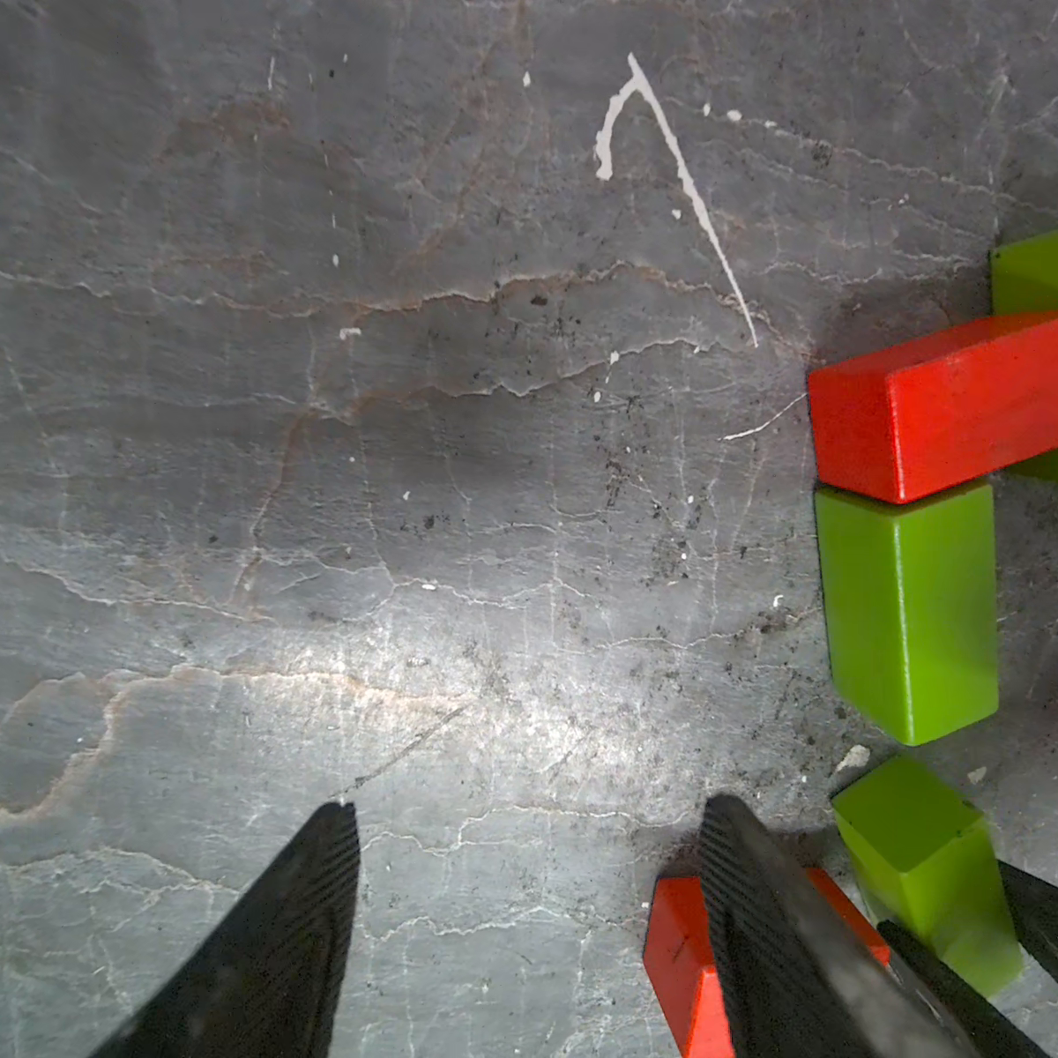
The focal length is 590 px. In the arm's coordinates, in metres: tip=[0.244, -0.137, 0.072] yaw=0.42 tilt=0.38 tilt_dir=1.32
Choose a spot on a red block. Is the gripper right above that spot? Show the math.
Red block: at (957, 404)
Spot straight below the gripper: (473, 674)
Offset right in the image ≈ 0.107 m
Offset up in the image ≈ 0.064 m
Image right, in the arm's axes = (cos(yaw), sin(yaw)) = (cos(0.42), sin(0.42)) = (0.913, 0.408)
Image up, in the arm's axes = (-sin(yaw), cos(yaw)) = (-0.408, 0.913)
Move = offset right · image right + offset up · image up = 0.107 · (0.913, 0.408) + 0.064 · (-0.408, 0.913) = (0.072, 0.102) m
New position = tip + move = (0.244, -0.137) + (0.072, 0.102) = (0.316, -0.035) m
Length of the move = √(0.072² + 0.102²) = 0.125 m
Lined up (within 0.02 m)? 0.125 ≥ 0.02, so no
